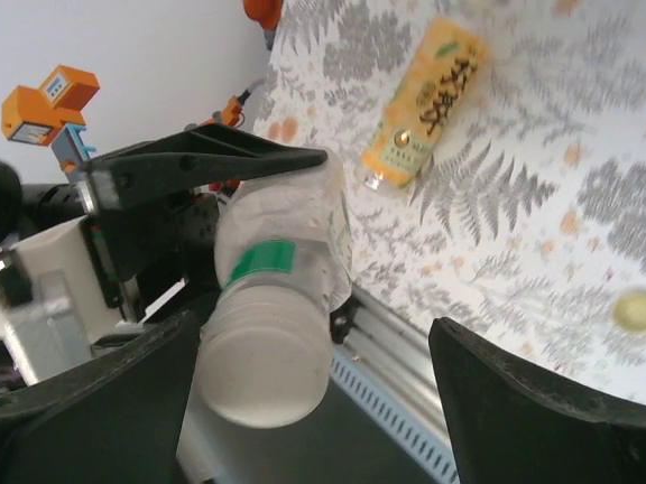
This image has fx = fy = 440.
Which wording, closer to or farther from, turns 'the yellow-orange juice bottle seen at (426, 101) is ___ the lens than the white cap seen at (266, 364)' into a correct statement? Farther from.
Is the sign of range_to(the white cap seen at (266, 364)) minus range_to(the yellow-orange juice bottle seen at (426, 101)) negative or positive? Negative.
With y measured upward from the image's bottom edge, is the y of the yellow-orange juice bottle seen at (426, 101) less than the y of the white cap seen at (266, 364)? No.
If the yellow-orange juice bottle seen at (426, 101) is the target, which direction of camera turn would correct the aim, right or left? Right.
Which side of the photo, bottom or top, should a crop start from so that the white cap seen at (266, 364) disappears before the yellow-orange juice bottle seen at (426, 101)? Bottom.
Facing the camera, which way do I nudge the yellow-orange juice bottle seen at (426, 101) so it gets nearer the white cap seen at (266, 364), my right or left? Right.
